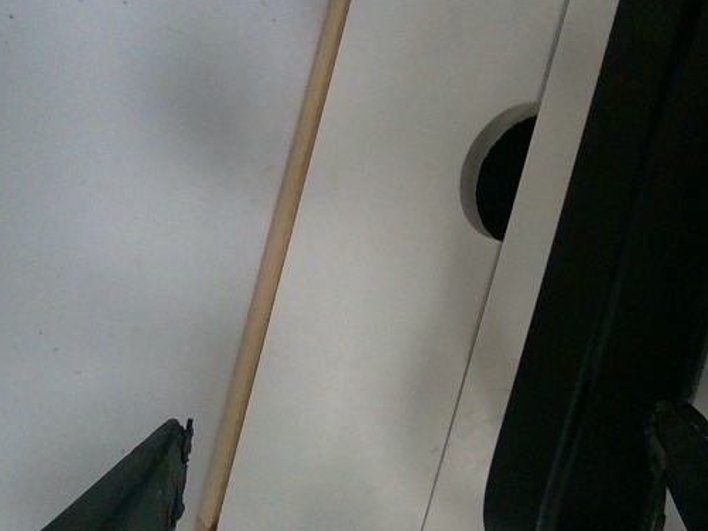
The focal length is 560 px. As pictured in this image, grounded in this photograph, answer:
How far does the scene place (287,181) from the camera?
0.801ft

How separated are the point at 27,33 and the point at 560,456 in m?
0.199

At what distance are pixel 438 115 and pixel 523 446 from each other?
11.1cm

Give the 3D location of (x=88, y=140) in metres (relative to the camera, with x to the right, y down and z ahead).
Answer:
(-0.094, -0.044, 0.199)

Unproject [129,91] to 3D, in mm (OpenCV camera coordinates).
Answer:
(-81, -63, 206)

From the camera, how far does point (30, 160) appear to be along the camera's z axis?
188 millimetres

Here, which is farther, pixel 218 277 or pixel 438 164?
pixel 218 277

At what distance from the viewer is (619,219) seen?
101mm

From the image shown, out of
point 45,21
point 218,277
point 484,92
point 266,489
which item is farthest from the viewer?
point 218,277

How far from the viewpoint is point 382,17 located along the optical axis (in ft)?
0.700

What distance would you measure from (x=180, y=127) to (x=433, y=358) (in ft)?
0.437

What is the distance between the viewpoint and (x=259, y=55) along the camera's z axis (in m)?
0.236

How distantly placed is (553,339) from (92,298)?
0.550ft

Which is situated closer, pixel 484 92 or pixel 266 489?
pixel 484 92

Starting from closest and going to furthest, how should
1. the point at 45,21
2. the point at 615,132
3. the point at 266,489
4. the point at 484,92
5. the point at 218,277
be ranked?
the point at 615,132
the point at 484,92
the point at 45,21
the point at 266,489
the point at 218,277

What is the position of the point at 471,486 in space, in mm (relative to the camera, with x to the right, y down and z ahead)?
(30, 58, 143)

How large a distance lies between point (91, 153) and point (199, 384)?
0.335 feet

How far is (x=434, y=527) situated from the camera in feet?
0.488

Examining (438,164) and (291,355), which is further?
(291,355)

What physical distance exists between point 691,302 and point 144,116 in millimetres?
186

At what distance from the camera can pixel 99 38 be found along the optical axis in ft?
0.649

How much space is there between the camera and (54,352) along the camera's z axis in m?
0.199

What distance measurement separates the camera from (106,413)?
0.700ft
